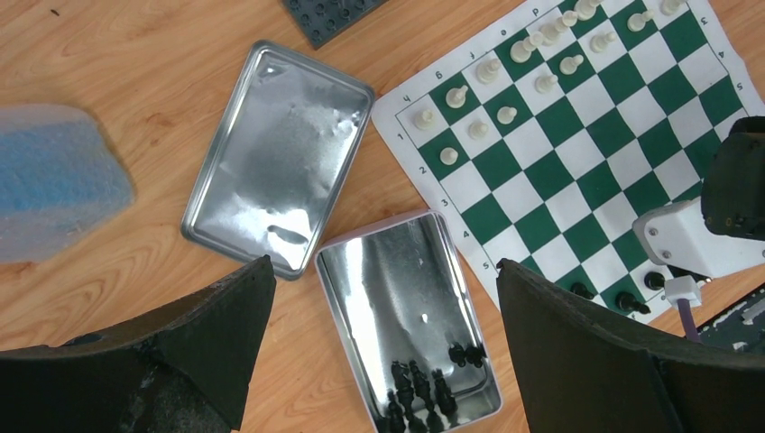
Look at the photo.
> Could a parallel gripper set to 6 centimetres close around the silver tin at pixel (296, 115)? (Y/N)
N
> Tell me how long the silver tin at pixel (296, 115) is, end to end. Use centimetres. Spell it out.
Nineteen centimetres
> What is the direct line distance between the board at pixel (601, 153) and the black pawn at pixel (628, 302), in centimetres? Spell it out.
Fifteen centimetres
